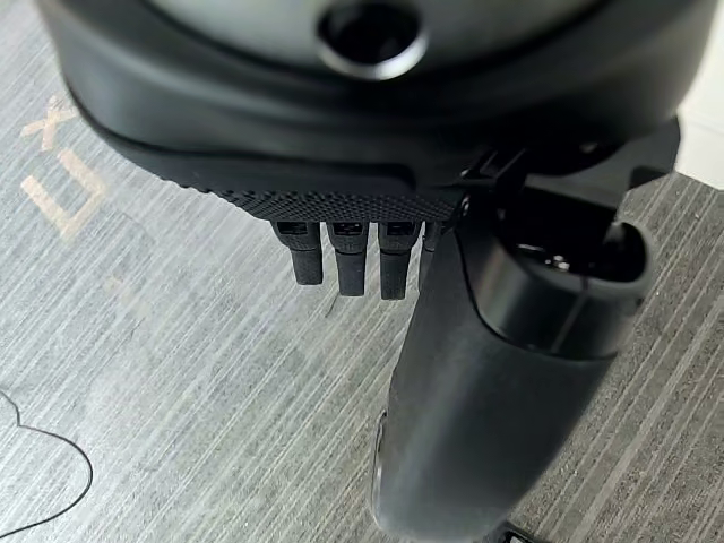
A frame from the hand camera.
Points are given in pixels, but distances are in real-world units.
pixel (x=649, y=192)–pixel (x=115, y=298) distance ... 102.2 cm
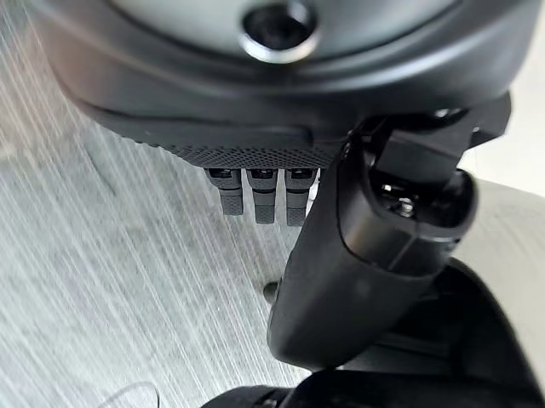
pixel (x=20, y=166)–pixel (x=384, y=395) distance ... 75.2 cm
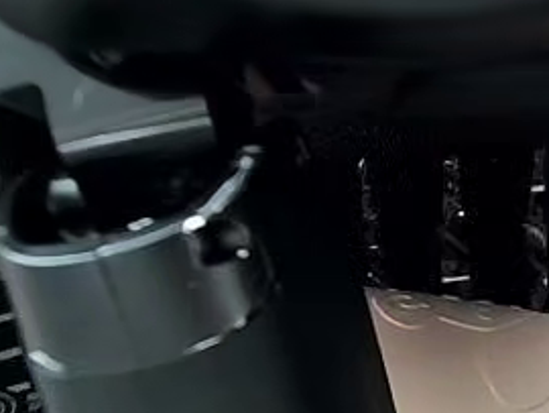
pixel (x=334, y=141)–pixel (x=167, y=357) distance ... 3.2 cm
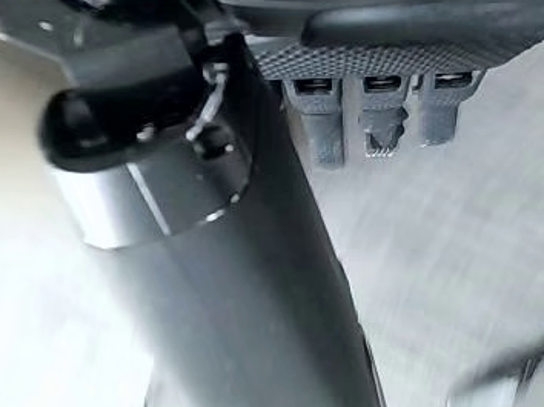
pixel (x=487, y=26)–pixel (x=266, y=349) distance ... 5.9 cm
